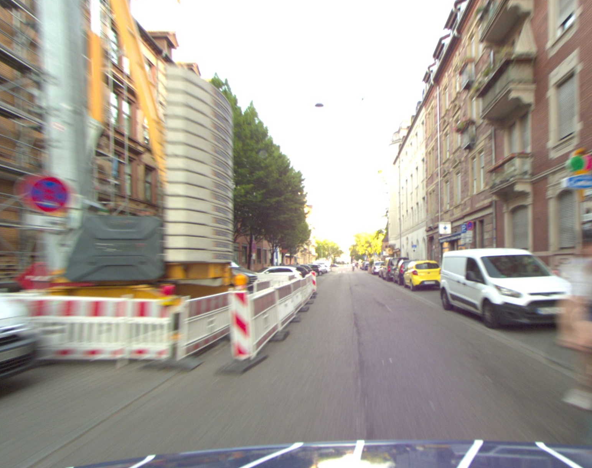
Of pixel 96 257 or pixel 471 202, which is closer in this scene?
pixel 96 257

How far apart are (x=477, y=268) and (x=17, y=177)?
1653cm

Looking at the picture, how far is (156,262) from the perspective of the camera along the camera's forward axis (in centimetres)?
826

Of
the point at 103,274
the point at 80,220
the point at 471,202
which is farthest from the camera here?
the point at 471,202

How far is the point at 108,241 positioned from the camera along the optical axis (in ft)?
27.1

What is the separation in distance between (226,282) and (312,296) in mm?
7465

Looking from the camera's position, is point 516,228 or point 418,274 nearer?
point 516,228

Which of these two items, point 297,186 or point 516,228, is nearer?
point 516,228

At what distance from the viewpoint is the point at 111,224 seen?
8.30m

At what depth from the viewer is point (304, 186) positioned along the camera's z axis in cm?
2898

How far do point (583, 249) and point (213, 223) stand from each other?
10367 millimetres

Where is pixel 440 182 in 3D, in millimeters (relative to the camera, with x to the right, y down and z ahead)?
(11098, -3920, 25373)

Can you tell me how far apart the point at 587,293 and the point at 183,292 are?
941 centimetres

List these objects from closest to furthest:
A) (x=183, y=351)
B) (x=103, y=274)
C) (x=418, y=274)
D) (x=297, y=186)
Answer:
(x=183, y=351) < (x=103, y=274) < (x=418, y=274) < (x=297, y=186)

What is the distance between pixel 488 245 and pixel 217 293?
12870 millimetres

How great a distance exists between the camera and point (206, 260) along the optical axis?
8207 mm

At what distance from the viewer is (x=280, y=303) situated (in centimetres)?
825

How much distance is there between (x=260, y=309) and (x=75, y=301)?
473 cm

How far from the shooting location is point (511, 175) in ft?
40.8

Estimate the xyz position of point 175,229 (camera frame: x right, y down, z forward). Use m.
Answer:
(-2.34, -0.05, 7.79)

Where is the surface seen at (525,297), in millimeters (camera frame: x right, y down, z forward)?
(4525, 1223, 6078)

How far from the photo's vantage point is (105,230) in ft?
27.2

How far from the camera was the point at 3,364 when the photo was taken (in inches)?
180
